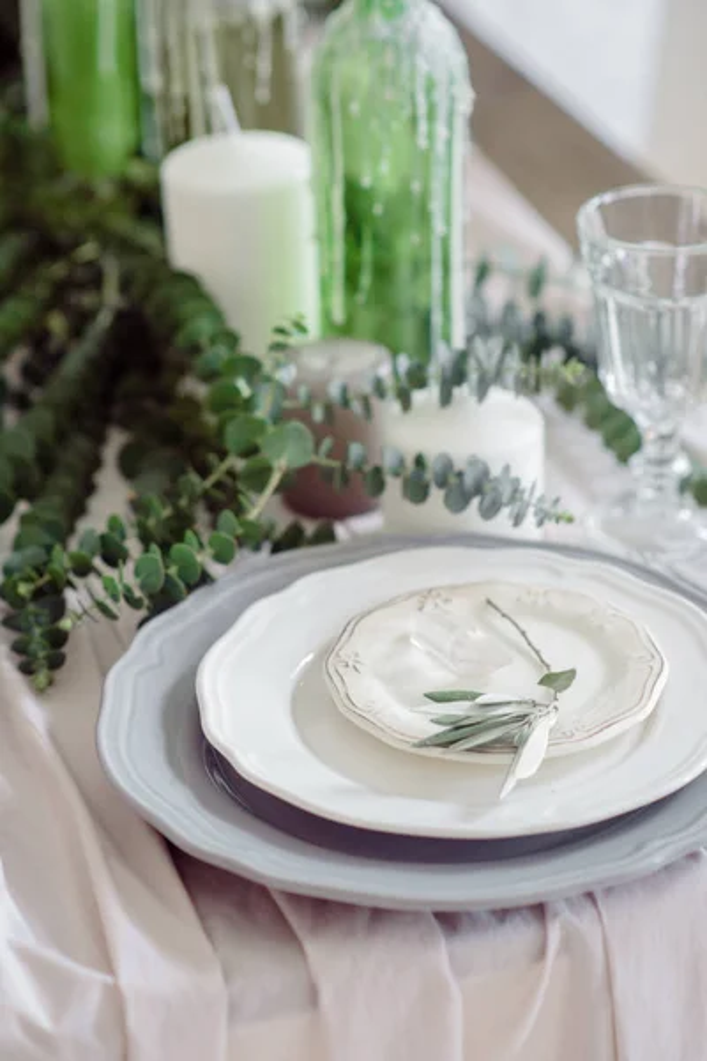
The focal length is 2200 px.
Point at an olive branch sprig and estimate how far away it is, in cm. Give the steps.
Pixel: (497, 706)
Edge pixels: (418, 747), (573, 667)
Size in pixels = √((573 - 418)² + (747 - 667)²) = 174 px
Actual size ≈ 7.3 cm
Distance from the camera = focal length · actual size / size in pixels = 2200 · 7.3 / 174 = 92.3 cm
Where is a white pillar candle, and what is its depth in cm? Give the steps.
Pixel: (246, 227)
Edge pixels: (218, 137), (264, 352)
Size in pixels = √((264 - 218)² + (352 - 137)²) = 220 px
Actual size ≈ 13.5 cm
Distance from the camera = focal length · actual size / size in pixels = 2200 · 13.5 / 220 = 135.0 cm
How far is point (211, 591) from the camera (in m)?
1.06
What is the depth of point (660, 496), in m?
1.22
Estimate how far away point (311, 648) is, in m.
1.01
